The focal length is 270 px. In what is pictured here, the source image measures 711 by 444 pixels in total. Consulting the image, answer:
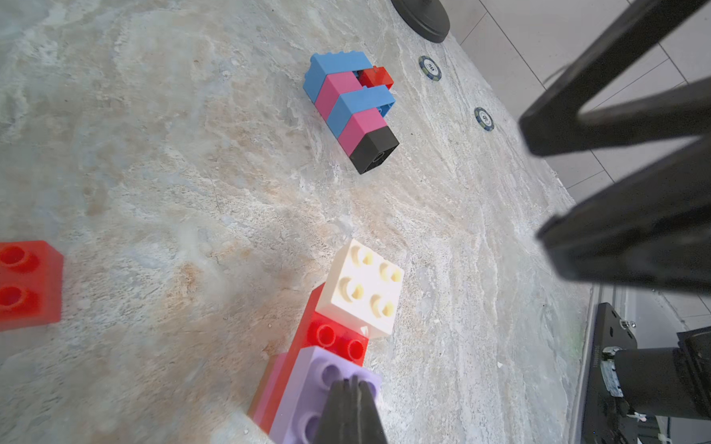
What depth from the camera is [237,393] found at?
13.3cm

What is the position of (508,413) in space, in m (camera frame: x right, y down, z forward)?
(0.129, 0.151, 0.218)

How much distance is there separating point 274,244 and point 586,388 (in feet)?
1.170

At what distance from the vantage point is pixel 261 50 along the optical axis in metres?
0.234

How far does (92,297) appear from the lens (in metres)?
0.121

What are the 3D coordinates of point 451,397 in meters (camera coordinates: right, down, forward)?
(0.072, 0.124, 0.195)

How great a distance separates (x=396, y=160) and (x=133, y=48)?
0.684ft

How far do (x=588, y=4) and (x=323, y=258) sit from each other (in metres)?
0.585

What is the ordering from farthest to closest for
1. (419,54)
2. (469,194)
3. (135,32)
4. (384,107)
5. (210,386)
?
(419,54), (469,194), (384,107), (135,32), (210,386)

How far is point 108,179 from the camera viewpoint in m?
0.144

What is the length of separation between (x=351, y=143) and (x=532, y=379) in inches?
10.42

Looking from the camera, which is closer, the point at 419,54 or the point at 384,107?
the point at 384,107

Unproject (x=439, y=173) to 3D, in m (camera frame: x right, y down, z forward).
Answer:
(0.090, -0.048, 0.292)

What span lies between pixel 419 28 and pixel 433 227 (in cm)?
28.1

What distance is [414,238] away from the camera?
0.237 metres

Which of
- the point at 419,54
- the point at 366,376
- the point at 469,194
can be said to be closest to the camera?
the point at 366,376

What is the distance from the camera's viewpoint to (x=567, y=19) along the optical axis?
47.3 centimetres

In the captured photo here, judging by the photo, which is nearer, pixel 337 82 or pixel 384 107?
pixel 337 82

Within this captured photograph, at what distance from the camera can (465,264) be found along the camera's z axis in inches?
10.19

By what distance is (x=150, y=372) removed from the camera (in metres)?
0.120

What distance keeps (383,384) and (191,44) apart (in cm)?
26.4

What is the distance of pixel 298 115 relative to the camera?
22.7cm

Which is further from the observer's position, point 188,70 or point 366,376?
point 188,70
